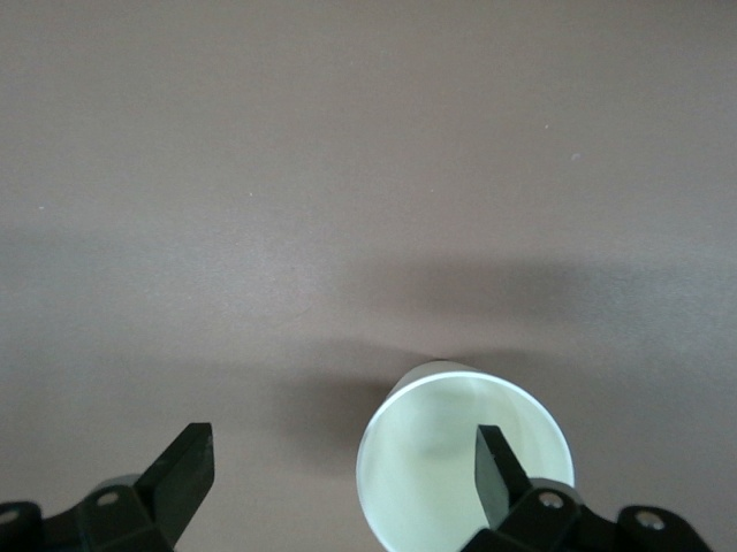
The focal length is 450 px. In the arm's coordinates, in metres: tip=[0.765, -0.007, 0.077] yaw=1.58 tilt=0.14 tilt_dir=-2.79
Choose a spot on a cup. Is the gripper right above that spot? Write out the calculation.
Cup: pixel (418, 497)
Going straight down, the gripper lands at: (360, 400)
Gap right in the image ≈ 0.029 m
Gap up in the image ≈ -0.035 m
Image right, in the arm's axes = (cos(yaw), sin(yaw)) = (cos(1.58), sin(1.58)) = (-0.009, 1.000)
Image up, in the arm's axes = (-sin(yaw), cos(yaw)) = (-1.000, -0.009)
Move = gap right · image right + gap up · image up = 0.029 · (-0.009, 1.000) + (-0.035) · (-1.000, -0.009) = (0.035, 0.029) m
New position = tip + move = (0.765, -0.007) + (0.035, 0.029) = (0.800, 0.022) m
Length of the move = √(0.035² + 0.029²) = 0.045 m
Lined up (within 0.02 m)? 0.045 ≥ 0.02, so no
